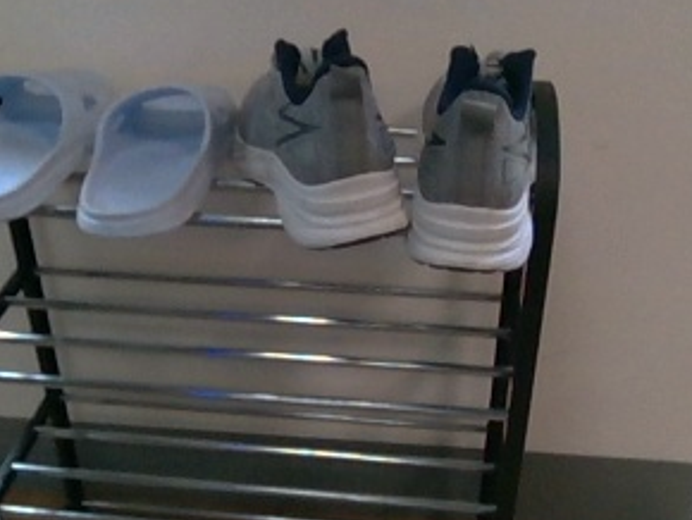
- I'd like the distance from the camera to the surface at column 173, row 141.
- 0.718 meters
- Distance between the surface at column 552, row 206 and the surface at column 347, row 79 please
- 0.162 meters
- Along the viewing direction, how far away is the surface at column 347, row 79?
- 0.629 meters
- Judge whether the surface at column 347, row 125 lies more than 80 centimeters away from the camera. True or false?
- False
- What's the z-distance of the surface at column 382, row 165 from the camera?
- 0.659 meters
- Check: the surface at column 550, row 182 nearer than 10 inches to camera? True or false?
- False
